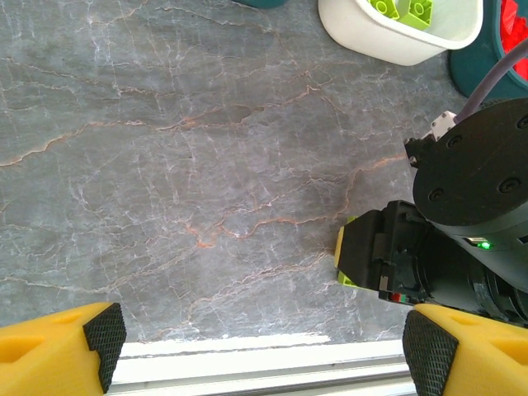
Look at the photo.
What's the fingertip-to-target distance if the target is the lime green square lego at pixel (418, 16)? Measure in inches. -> 15.4
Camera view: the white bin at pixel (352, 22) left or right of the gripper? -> right
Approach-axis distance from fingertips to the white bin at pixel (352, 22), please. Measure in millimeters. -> 272
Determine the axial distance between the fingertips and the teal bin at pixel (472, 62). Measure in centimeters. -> 31.8
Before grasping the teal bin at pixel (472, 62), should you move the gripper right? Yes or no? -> yes
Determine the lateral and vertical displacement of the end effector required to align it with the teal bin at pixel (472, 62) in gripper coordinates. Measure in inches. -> 9.0 to the right / 2.1 up
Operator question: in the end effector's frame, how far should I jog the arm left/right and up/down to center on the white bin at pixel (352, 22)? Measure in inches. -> 3.2 to the right / 3.5 up
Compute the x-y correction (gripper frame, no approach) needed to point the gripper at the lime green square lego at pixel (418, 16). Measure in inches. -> 6.6 to the right / 3.9 up
